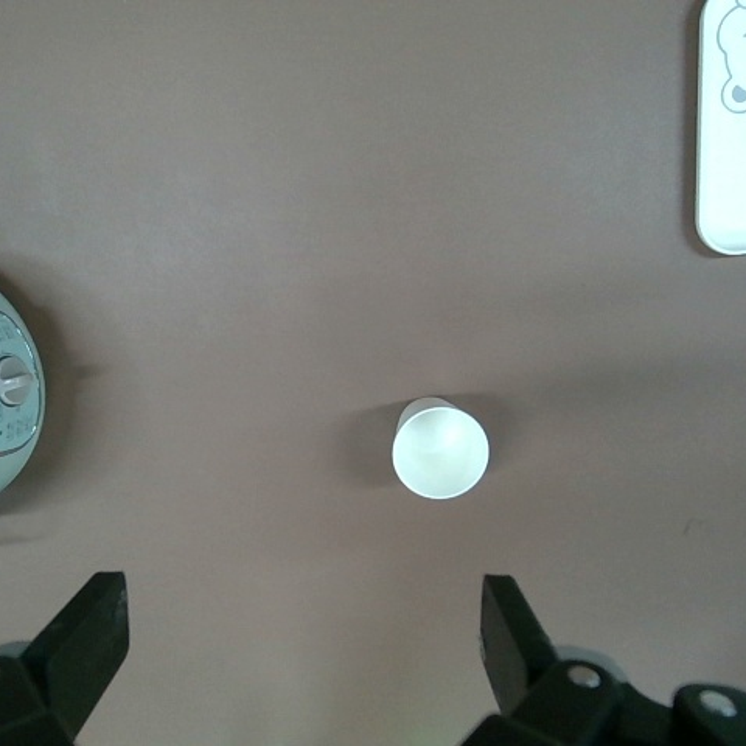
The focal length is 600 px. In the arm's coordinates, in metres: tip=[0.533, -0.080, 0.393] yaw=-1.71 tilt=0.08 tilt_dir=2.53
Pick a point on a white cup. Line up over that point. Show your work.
White cup: pixel (439, 443)
Going straight down, the gripper lands at: (347, 377)
Offset right in the image ≈ 0.076 m
Offset up in the image ≈ -0.042 m
Image right, in the arm's axes = (cos(yaw), sin(yaw)) = (cos(-1.71), sin(-1.71)) = (-0.139, -0.990)
Image up, in the arm's axes = (-sin(yaw), cos(yaw)) = (0.990, -0.139)
Move = offset right × image right + offset up × image up = 0.076 × (-0.139, -0.990) + (-0.042) × (0.990, -0.139) = (-0.052, -0.069) m
Goal = tip + move = (0.533, -0.080) + (-0.052, -0.069) = (0.481, -0.149) m
Length of the move = √((-0.052)² + (-0.069)²) = 0.086 m
Lined up before the move (within 0.02 m)? 0.086 ≥ 0.02, so no
